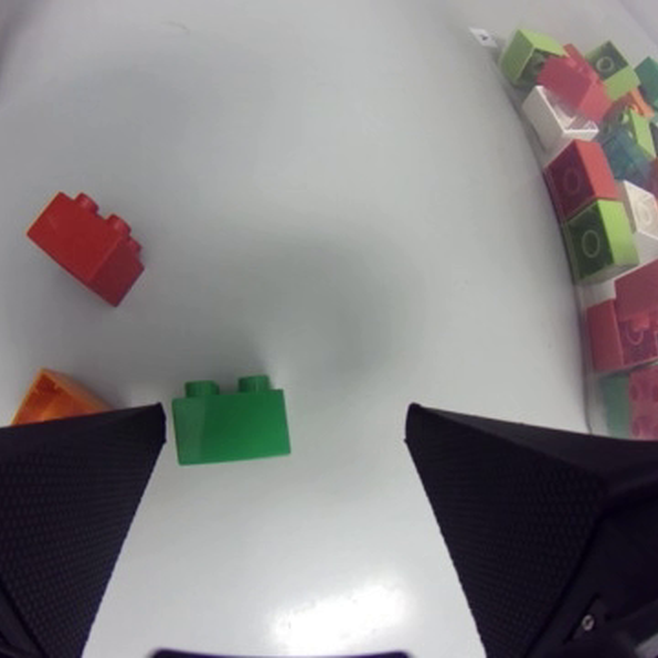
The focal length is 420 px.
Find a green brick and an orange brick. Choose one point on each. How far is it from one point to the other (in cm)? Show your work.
Green brick: pixel (227, 423), depth ≈ 11.0 cm
Orange brick: pixel (57, 399), depth ≈ 12.9 cm
Difference across the image ≈ 6.5 cm
Depth difference = 12.9 - 11.0 = 1.9 cm
Distance = sqrt(difference across the image^2 + depth difference^2) = sqrt(6.5^2 + 1.9^2) = 6.8 cm
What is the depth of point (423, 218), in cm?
16.8
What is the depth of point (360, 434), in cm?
14.5
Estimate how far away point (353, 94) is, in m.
0.180
